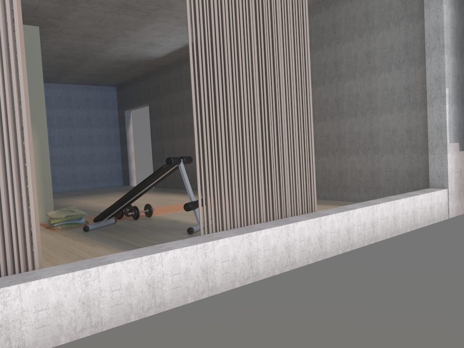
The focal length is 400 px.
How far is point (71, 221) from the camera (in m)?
4.699
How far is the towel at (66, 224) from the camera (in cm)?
476.4
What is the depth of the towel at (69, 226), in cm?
475.9
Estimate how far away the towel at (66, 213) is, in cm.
473.8
